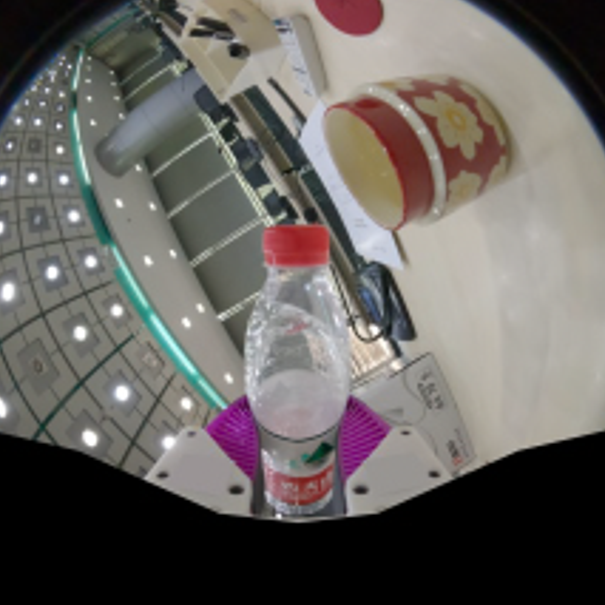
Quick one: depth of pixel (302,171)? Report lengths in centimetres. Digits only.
149.1
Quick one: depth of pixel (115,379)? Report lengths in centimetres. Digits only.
182.5
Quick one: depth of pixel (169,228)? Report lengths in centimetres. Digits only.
472.8
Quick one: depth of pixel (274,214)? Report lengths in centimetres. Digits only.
465.7
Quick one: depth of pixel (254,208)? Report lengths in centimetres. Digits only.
490.6
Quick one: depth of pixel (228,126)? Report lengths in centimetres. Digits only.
437.4
